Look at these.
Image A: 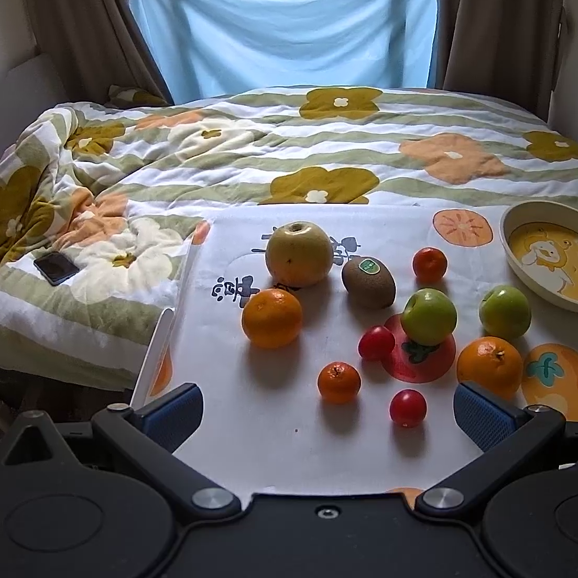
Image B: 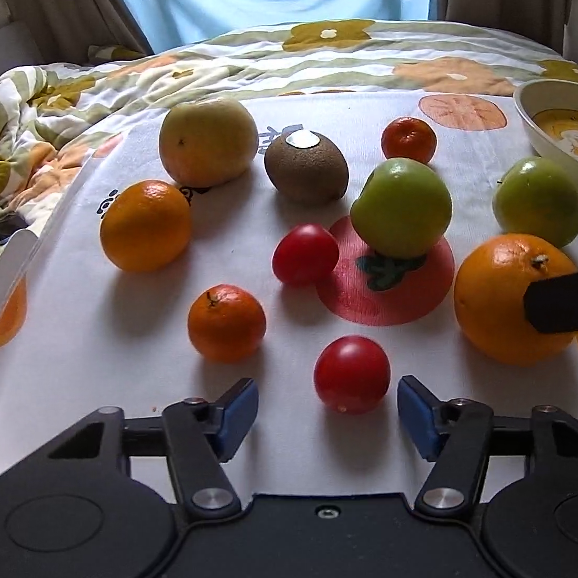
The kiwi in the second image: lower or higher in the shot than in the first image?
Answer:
higher
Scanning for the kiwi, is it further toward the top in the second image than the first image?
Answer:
yes
